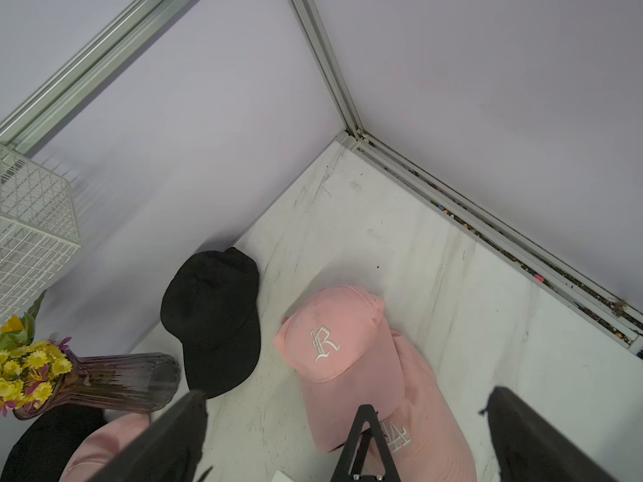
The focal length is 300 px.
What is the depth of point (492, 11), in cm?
26.3
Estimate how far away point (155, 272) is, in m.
0.640
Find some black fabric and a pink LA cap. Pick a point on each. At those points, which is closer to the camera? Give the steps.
Black fabric: pixel (208, 311), depth ~ 54.7 cm
Pink LA cap: pixel (335, 344), depth ~ 43.6 cm
Depths: 43.6 < 54.7
Answer: pink LA cap
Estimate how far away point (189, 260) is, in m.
0.596
